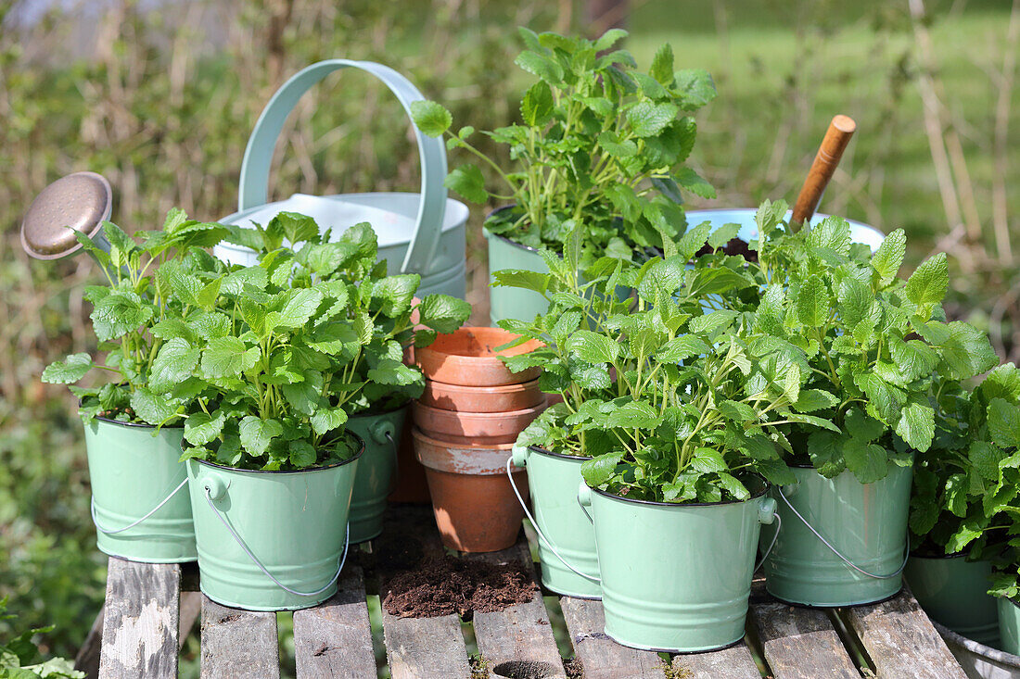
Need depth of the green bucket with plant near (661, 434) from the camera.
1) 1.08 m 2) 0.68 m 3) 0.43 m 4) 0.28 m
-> 1)
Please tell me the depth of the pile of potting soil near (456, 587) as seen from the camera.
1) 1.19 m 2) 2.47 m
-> 1)
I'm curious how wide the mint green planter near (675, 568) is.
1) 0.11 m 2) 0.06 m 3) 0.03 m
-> 1)
